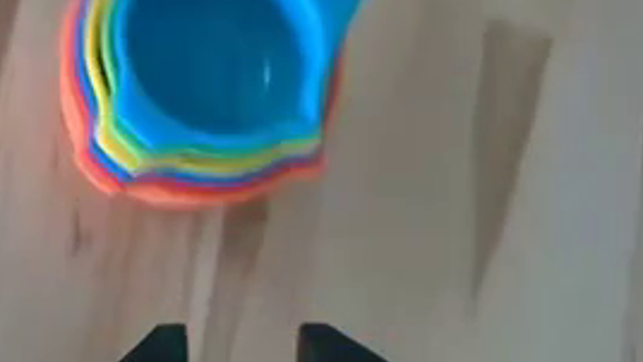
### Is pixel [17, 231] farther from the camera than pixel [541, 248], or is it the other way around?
Pixel [541, 248]

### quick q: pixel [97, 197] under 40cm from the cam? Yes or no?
Yes

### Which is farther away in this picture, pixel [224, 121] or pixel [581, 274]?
Pixel [581, 274]

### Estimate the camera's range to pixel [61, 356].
25cm

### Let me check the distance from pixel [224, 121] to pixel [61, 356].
10cm

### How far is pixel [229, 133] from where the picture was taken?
22cm

